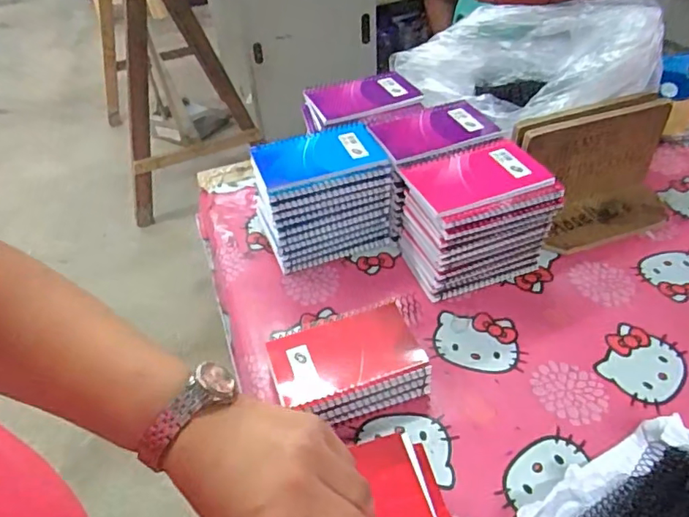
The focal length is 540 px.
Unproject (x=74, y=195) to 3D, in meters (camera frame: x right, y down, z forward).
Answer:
(-1.025, -0.239, 2.086)

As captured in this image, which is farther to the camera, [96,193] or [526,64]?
[96,193]

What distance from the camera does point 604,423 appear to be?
0.463 meters

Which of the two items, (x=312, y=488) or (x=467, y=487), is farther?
(x=467, y=487)

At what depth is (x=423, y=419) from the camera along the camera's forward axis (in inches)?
18.74

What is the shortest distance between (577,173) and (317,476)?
0.495 metres

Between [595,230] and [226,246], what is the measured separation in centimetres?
43.6

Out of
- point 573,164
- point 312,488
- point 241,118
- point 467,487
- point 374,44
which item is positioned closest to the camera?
point 312,488

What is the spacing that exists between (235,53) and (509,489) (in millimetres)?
1856

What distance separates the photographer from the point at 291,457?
288mm

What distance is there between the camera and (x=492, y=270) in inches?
22.59

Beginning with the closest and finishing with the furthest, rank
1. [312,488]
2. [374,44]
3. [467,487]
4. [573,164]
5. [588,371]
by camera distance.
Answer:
[312,488] → [467,487] → [588,371] → [573,164] → [374,44]

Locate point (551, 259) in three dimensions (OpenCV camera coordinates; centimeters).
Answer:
(23.5, 0.2, 60.9)

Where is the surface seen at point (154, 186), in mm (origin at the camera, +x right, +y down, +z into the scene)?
(-602, -230, 1738)

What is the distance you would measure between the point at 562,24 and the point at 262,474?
58.2 centimetres

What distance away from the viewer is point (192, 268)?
5.527ft

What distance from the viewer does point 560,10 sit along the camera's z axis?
1.969 ft

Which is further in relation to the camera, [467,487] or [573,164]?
[573,164]

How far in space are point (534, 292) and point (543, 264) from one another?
0.146ft

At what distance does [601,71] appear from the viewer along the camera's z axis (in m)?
0.591

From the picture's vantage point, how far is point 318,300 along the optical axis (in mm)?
585

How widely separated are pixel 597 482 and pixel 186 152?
1.556 meters

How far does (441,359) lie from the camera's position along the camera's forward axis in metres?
0.523
